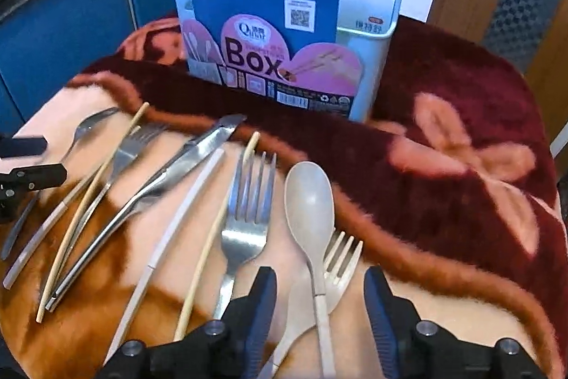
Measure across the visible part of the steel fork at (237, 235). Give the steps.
Physical size ~ 2.6 cm
Edges: (221, 233), (266, 239)
Size in pixels = sqrt((266 - 221)**2 + (239 - 233)**2) = 45 px
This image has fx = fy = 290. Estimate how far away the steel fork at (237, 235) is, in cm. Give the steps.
Depth = focal length * physical size / size in pixels = 290 * 2.6 / 45 = 16.8 cm
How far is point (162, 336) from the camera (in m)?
0.12
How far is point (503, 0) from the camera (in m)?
0.82
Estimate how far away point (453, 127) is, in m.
0.24
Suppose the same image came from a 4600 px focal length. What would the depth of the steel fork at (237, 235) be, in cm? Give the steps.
Depth = focal length * physical size / size in pixels = 4600 * 2.6 / 45 = 265.8 cm
